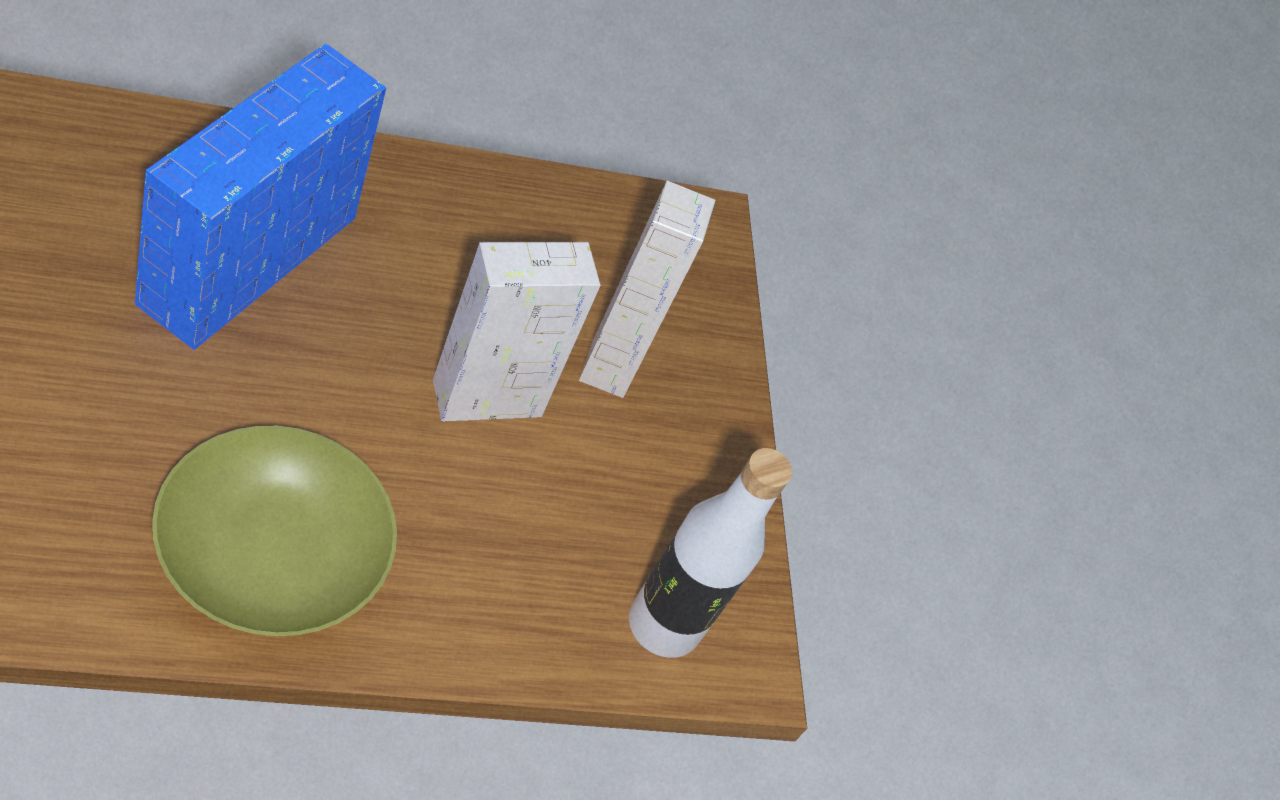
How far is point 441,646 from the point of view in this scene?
1210 mm

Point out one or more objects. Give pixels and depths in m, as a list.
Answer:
- box (647, 287): 1.274 m
- bottle (708, 559): 1.148 m

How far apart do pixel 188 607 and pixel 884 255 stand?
5.488ft

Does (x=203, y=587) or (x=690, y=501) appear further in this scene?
(x=690, y=501)

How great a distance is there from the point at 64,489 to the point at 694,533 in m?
0.456

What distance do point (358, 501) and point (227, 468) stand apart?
0.099 m

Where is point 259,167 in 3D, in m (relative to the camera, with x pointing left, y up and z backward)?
(0.276, 0.169, -1.200)

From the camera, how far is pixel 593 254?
1.466 meters

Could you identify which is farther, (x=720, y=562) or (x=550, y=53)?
(x=550, y=53)

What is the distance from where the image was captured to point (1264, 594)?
8.109ft

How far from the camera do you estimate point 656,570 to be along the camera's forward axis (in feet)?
3.987

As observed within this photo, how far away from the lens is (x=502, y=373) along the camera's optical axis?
4.200 feet

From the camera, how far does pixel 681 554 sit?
116.8cm

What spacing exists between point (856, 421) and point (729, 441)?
1061mm

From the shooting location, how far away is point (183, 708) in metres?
1.891

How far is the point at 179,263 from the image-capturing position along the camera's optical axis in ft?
4.009

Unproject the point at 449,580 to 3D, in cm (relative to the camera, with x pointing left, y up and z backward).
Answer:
(14.3, -13.6, -124.2)

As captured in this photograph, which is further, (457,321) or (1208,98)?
(1208,98)
